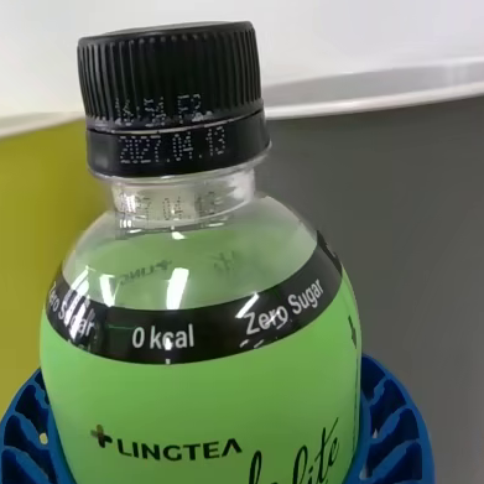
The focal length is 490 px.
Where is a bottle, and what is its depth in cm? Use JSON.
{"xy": [198, 365], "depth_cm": 8.1}
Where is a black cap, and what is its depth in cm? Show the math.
Location: (188, 98)
Edge pixels: (165, 27), (180, 173)
Span in pixels = √((180 − 165)² + (173 − 27)²) = 147 px
Physical span ≈ 2.5 cm
Distance from the camera = focal length × physical span ÷ span in pixels = 490 × 2.5 ÷ 147 = 8.3 cm
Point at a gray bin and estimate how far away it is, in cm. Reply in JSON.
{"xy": [417, 192], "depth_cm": 19.5}
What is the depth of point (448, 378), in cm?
23.4
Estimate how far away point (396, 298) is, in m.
0.215
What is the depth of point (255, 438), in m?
0.084
